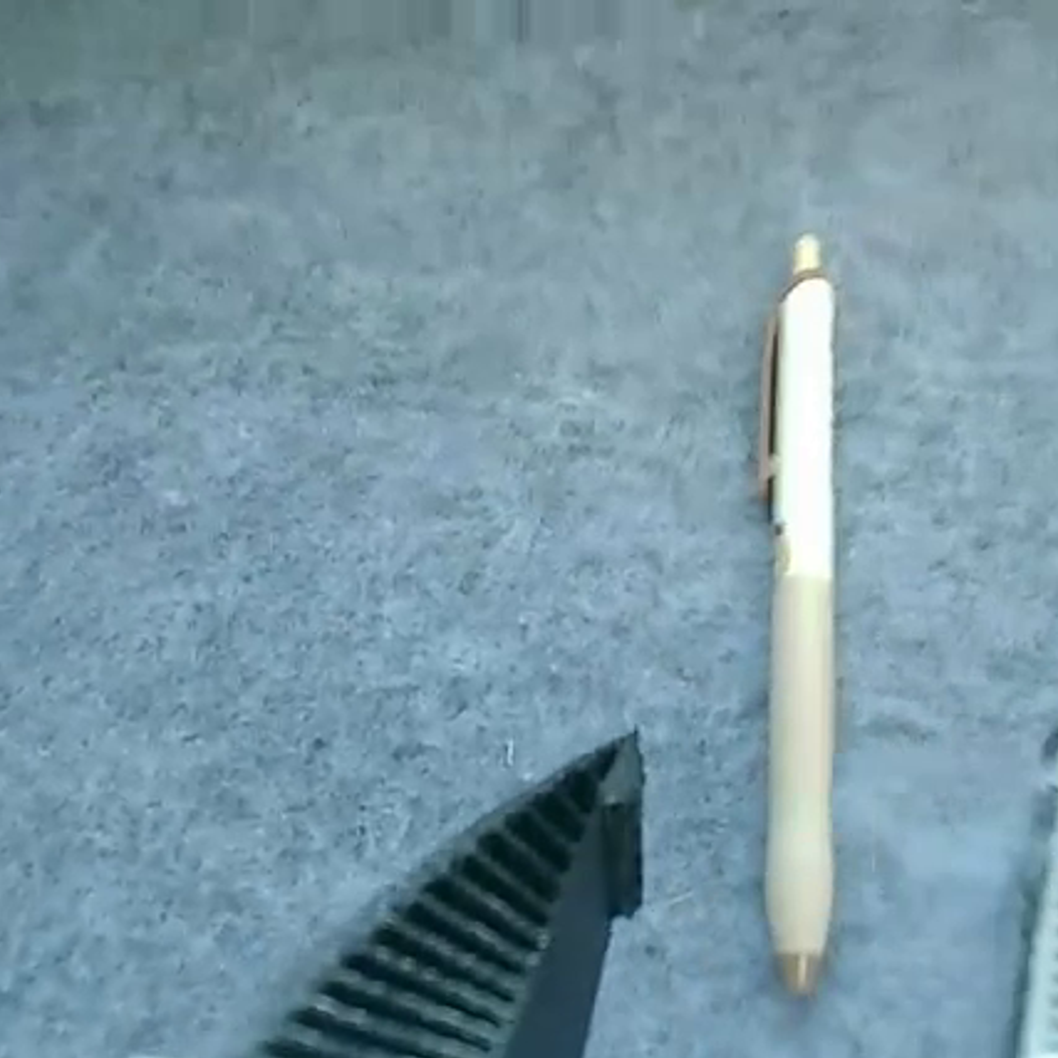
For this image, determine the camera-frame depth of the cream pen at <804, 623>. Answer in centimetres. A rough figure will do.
About 19 centimetres
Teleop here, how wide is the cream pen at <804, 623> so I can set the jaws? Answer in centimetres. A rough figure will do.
About 1 centimetre
